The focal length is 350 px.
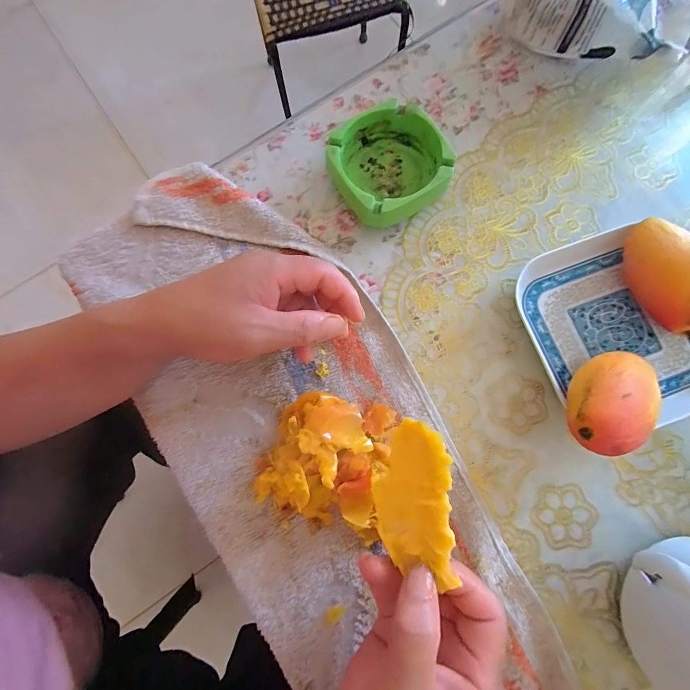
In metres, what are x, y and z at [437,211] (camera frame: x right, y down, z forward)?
(0.084, -0.121, 0.315)

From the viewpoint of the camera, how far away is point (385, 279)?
0.996 ft

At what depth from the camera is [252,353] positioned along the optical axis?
0.705 ft

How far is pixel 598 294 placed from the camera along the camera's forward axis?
286 mm

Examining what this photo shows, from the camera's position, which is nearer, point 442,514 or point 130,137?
point 442,514

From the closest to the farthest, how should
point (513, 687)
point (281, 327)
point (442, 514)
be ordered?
point (442, 514) → point (281, 327) → point (513, 687)

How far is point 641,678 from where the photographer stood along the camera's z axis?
243 mm

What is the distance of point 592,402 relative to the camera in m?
0.217

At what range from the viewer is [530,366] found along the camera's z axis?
0.936 ft

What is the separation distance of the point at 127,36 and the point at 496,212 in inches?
57.08

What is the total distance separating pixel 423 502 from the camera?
0.194m

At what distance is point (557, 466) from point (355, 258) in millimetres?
235

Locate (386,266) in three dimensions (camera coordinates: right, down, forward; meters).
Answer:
(0.037, -0.069, 0.306)

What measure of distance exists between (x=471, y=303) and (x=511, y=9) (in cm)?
28.0

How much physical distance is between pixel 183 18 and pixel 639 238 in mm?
1439

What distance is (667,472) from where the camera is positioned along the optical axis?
267 millimetres

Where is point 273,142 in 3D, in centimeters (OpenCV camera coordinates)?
(-6.8, -19.5, 33.3)

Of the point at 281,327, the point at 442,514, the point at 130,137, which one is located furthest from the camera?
the point at 130,137

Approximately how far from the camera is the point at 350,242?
312 millimetres

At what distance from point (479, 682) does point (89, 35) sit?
1753mm

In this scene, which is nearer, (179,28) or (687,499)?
(687,499)

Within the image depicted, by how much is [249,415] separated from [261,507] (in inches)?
2.73
